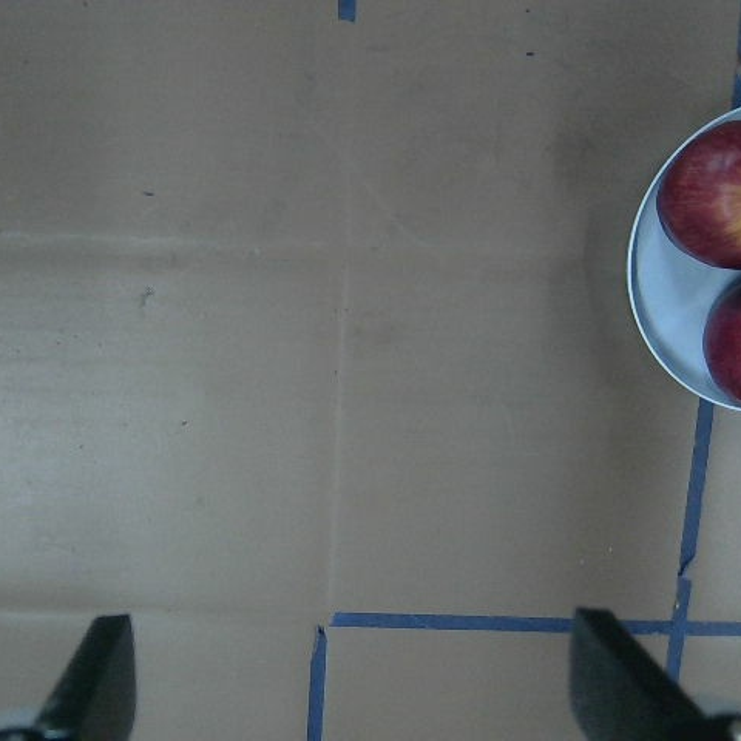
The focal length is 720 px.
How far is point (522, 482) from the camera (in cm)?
45.3
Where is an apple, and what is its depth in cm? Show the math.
Pixel: (721, 192)
Opposite edges: (721, 124), (721, 266)
Size in pixels = 266 - 124 = 142 px
Actual size ≈ 7.4 cm
Depth = focal length × actual size / size in pixels = 720 × 7.4 / 142 = 37.5 cm
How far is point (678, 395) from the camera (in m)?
0.444
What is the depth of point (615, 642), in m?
0.128
